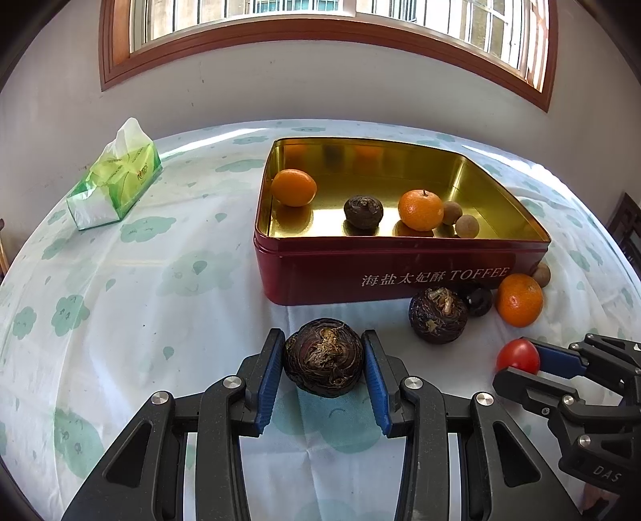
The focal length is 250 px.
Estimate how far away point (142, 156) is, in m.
0.243
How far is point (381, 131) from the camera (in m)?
0.455
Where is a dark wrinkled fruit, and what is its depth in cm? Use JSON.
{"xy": [323, 355], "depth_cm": 9.9}
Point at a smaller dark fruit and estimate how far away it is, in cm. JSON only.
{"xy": [477, 297], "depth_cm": 13.8}
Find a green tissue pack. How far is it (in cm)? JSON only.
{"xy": [127, 165], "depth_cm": 21.6}
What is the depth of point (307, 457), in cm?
9.1
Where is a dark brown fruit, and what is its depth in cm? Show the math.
Pixel: (363, 210)
Edge pixels: (344, 212), (383, 212)
Size in the image = 383 - 344 = 39 px
Physical size ~ 3.2 cm
Distance = focal length * physical size / size in the image = 250 * 3.2 / 39 = 20.5 cm
